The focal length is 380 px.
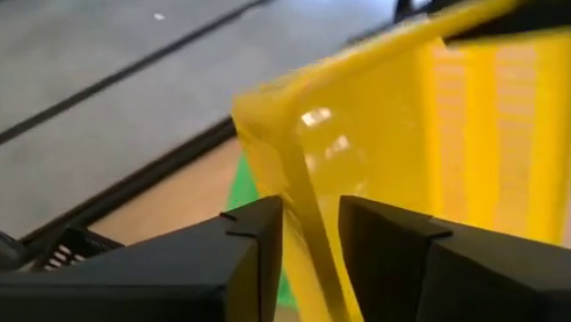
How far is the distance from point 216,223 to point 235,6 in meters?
2.108

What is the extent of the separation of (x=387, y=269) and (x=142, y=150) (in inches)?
59.56

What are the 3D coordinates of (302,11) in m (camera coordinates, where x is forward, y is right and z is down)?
(1.944, 0.087, -0.781)

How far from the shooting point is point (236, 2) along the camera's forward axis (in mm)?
2015

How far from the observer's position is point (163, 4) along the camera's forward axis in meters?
2.038

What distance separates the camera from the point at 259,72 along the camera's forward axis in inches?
66.84

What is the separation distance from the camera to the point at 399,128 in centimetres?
20.1

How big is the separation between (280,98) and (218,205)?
1.065ft

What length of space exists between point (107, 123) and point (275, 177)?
163.9cm

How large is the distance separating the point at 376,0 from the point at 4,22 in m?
2.046

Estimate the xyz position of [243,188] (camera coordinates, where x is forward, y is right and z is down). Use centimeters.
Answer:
(36.7, -4.1, 2.7)

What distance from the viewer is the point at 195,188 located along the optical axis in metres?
0.422

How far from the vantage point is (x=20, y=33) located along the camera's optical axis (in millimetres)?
1954

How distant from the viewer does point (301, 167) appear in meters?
0.104

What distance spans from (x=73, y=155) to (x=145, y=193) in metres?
1.255

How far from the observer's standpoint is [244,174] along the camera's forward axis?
369 millimetres

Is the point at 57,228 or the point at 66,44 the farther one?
the point at 66,44

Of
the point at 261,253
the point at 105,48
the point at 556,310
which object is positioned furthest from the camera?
the point at 105,48

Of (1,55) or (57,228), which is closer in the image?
(57,228)

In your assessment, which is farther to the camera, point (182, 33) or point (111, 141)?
point (182, 33)

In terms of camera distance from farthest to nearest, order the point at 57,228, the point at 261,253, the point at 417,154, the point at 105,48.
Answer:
the point at 105,48
the point at 57,228
the point at 417,154
the point at 261,253

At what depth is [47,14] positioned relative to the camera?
2037 mm

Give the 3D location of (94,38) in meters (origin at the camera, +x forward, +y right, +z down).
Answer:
(1.897, -0.988, -0.630)
